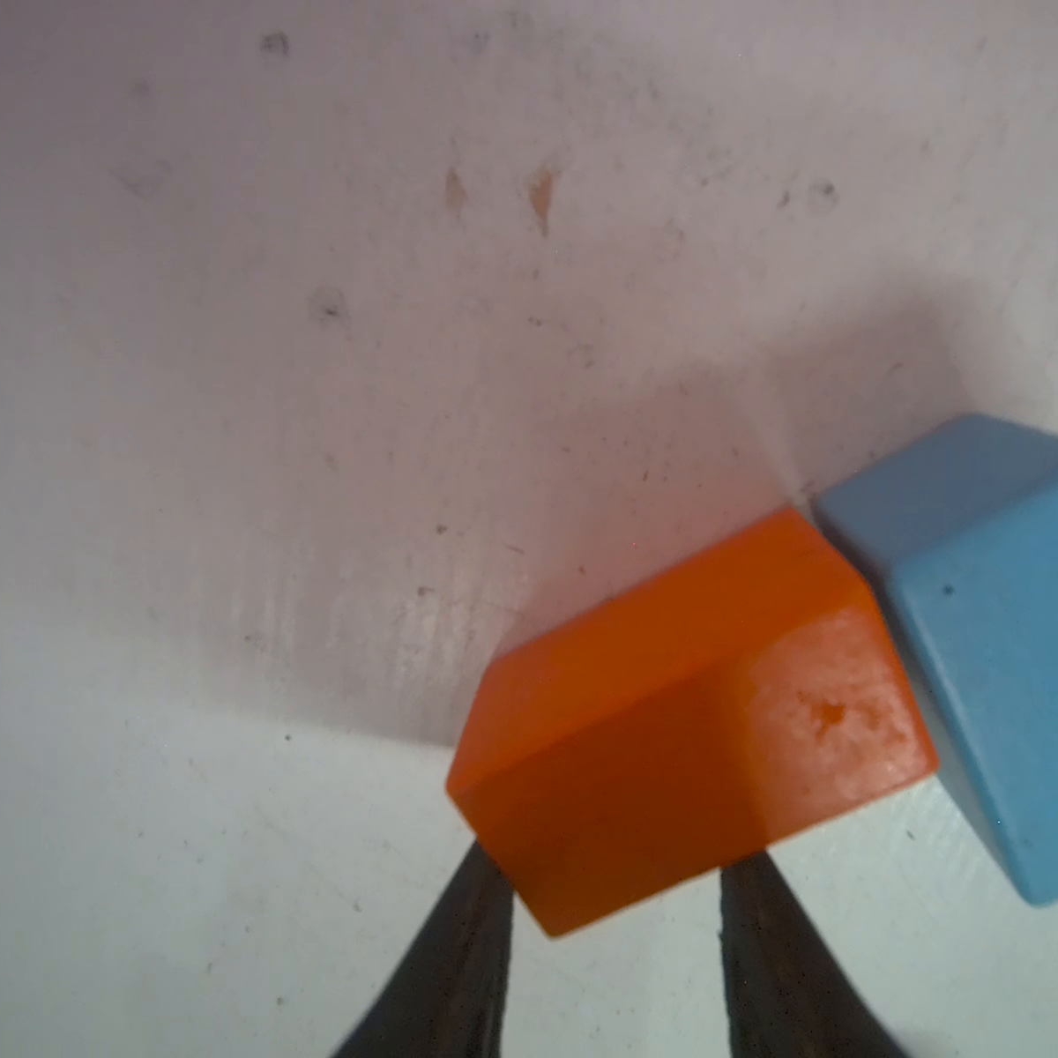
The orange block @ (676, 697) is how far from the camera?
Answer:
Estimated at 7.4 centimeters.
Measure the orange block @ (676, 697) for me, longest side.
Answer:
Best guess, 6.0 centimeters.
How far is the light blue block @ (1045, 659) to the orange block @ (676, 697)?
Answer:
Roughly 4.6 centimeters in a straight line.
